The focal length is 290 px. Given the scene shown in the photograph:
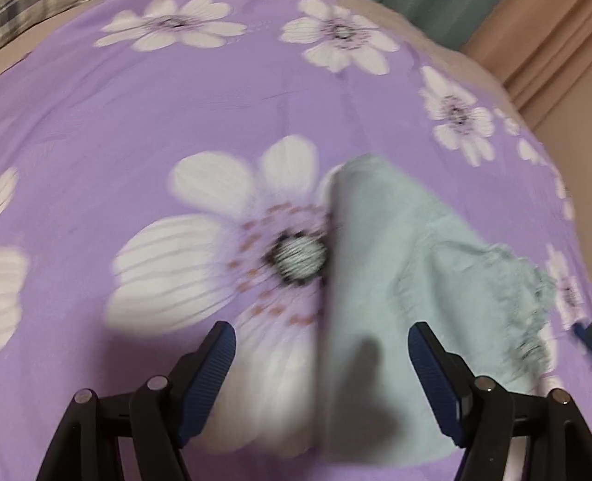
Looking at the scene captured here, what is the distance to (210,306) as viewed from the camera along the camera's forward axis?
15.6cm

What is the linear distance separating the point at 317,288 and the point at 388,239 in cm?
5.8

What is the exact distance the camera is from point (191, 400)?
7.1 cm

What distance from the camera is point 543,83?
926mm

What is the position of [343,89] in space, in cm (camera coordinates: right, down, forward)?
(6.6, -23.1, 38.5)

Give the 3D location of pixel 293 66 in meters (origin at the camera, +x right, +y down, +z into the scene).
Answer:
(-0.010, -0.263, 0.374)

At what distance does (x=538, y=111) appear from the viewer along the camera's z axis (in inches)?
42.20

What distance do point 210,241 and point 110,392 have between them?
0.113m

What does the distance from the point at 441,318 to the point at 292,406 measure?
0.355 ft

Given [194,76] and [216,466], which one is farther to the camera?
[194,76]

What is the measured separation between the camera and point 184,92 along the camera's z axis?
254 millimetres

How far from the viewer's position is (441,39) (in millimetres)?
964

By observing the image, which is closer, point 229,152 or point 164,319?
point 164,319

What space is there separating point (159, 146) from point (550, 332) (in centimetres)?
51.9

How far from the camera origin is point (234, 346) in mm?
115

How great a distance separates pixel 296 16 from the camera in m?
0.431

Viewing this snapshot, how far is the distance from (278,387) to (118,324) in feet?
0.315

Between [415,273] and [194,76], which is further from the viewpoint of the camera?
[194,76]

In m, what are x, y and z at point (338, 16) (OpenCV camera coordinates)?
(0.072, -0.468, 0.450)

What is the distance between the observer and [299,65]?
0.384 m

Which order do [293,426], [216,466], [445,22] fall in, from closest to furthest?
[216,466]
[293,426]
[445,22]

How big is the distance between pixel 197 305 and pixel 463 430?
0.143 metres

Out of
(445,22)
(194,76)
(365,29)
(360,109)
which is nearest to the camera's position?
(194,76)
